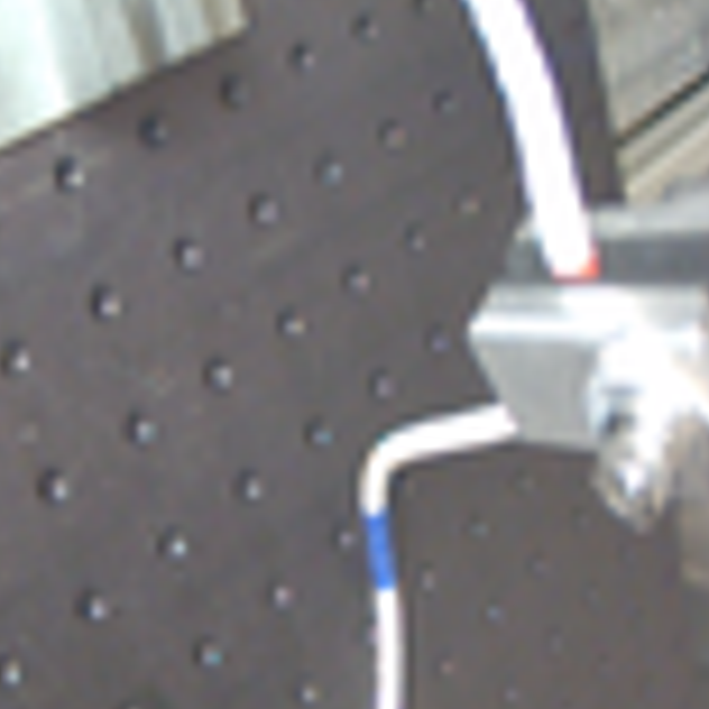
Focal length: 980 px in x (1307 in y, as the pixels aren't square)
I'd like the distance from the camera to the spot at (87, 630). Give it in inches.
8.9

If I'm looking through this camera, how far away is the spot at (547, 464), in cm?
33.0

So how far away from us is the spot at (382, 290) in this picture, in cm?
28.1

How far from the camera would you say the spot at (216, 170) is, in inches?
9.7

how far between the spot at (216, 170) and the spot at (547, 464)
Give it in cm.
14.6

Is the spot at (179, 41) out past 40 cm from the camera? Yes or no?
no

